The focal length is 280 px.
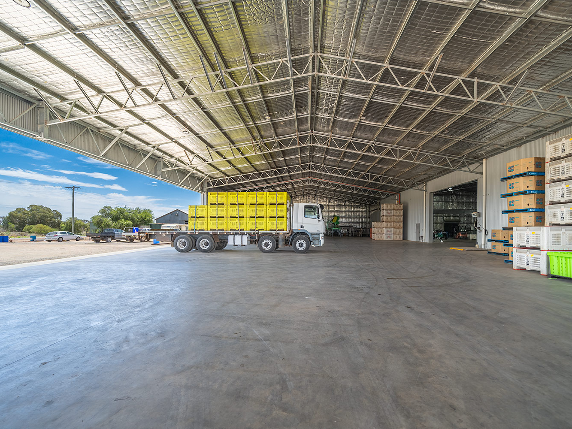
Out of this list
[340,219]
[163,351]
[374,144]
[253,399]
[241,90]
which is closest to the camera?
[253,399]

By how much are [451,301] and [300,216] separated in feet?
36.5

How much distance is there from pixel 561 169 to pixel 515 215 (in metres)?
3.48

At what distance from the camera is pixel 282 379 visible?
2.78 metres

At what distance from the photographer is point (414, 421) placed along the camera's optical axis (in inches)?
82.9

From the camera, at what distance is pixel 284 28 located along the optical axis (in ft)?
30.7

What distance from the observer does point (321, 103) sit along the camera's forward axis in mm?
15218

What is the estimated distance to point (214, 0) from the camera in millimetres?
7809

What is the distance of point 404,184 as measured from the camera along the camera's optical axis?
30.4 meters

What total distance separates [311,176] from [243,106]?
19.7 meters

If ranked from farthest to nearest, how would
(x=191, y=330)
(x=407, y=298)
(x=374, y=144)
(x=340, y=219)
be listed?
(x=340, y=219) → (x=374, y=144) → (x=407, y=298) → (x=191, y=330)

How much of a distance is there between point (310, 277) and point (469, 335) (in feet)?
16.3

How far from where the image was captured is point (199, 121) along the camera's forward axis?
15409 mm

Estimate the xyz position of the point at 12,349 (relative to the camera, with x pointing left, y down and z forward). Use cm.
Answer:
(335, 166, 368)

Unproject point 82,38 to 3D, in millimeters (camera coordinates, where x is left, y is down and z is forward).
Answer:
(5940, -5162, 8647)

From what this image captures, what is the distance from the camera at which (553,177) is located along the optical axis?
910cm

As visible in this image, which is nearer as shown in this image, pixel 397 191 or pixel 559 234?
pixel 559 234

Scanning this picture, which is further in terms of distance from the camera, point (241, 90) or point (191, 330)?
point (241, 90)

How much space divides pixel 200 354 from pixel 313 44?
1062cm

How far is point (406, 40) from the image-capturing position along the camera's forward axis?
363 inches

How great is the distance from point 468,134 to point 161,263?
17257mm

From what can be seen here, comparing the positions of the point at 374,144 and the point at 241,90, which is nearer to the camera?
the point at 241,90

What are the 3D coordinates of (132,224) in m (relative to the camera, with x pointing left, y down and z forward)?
(24.40, 1.61, 46.74)
